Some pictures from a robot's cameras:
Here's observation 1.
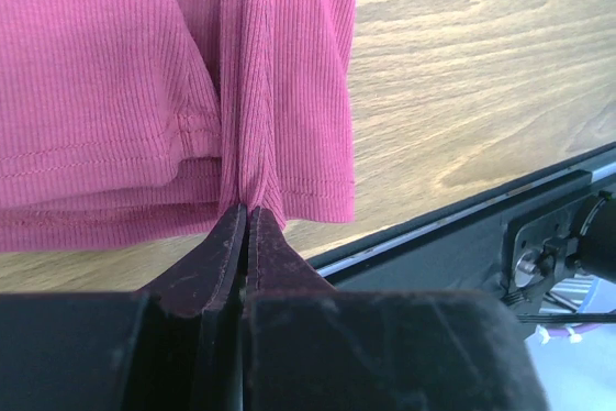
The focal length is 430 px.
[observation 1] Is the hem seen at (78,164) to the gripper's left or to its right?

left

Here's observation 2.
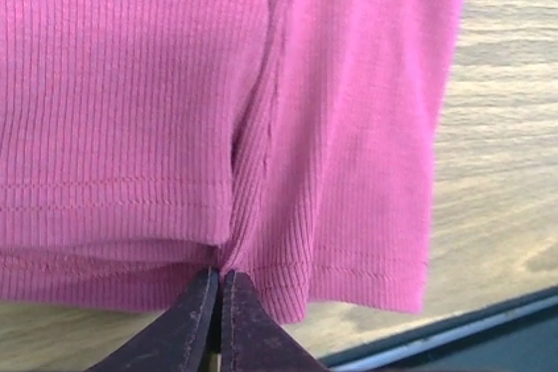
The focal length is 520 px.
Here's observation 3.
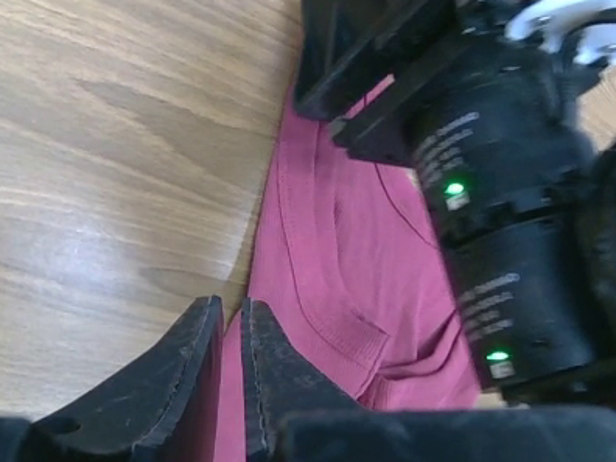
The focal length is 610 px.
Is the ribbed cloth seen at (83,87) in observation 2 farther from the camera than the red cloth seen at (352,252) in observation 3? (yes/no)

no

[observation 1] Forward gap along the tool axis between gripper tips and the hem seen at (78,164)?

5mm

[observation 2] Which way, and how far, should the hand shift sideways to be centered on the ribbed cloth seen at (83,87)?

33mm to the left

